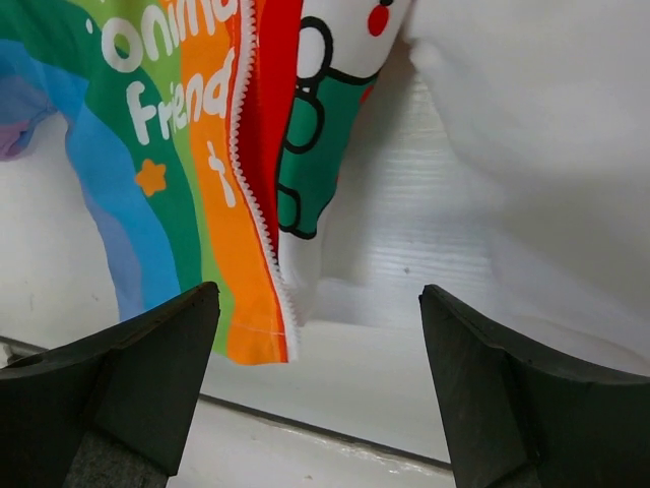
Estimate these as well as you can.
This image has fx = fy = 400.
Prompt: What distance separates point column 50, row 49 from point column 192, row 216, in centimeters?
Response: 12.5

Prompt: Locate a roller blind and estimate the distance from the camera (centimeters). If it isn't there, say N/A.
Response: N/A

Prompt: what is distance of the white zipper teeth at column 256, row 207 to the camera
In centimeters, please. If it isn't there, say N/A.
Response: 18.7

